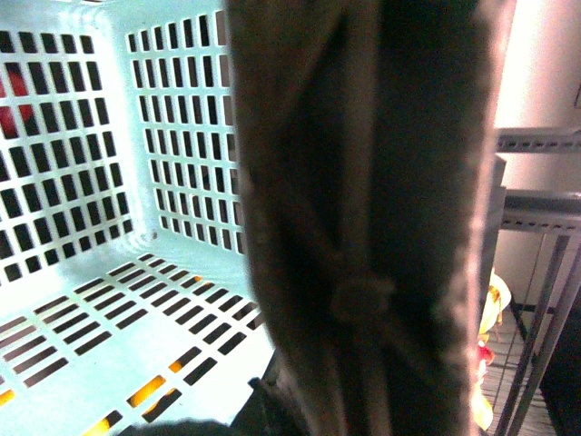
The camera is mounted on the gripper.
Question: How far is the spot at (192,211) from me, looking through this camera?
Answer: 31.5 cm or so.

Question: Which is the closer of the two, the spot at (142,238) or the spot at (178,14)?
Answer: The spot at (178,14) sits closer.

Question: Where along the depth axis is the spot at (136,242), counting from the camera?
Answer: 34.2 cm, roughly.

Question: Camera-to-spot at (156,46) range?
Answer: Roughly 27.8 cm from the viewpoint.

Question: Depth estimate for the spot at (36,322), please.
Answer: Roughly 26.3 cm.

